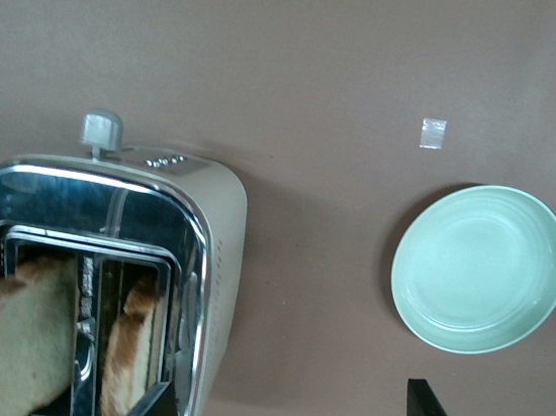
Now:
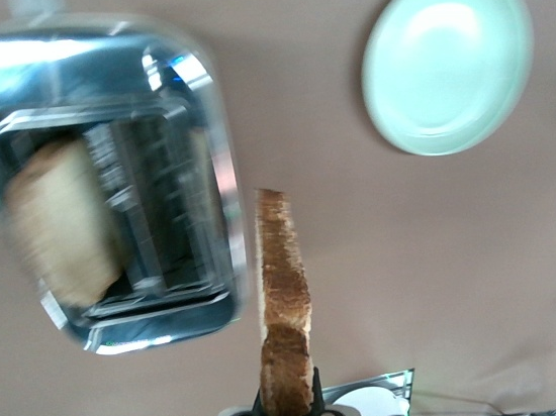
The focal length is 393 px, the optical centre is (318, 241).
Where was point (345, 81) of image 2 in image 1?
[376, 253]
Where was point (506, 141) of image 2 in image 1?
[533, 359]
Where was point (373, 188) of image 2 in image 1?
[376, 362]
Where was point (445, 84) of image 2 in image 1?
[477, 285]
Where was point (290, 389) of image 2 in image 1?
moved
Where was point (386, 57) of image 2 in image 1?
[423, 244]
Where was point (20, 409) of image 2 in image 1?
out of view
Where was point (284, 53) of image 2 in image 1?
[325, 212]
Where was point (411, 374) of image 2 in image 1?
out of view
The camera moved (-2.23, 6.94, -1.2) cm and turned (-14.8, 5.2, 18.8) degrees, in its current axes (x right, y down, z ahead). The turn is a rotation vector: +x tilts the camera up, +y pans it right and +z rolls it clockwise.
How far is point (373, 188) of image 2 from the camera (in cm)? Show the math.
In image 1: (376, 362)
Lens distortion: small
Without the rotation = (376, 362) rotated by (14.8, -5.2, -18.8) degrees = (357, 240)
Parallax in y = 240 - 188 = 52 px
Pixels from centre = 240 - 241 = -1 px
Depth = (focal length * move down - pixels from centre * move ahead) / parallax = (393 * 6.94 - (-1) * (-1.2)) / 52 = (2727.42 - 1.2) / 52 = 2726.22 / 52 = 52.4 cm
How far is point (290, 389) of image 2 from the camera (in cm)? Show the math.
In image 1: it moved, so can't triangulate
Estimated depth ≈ 12.0 cm
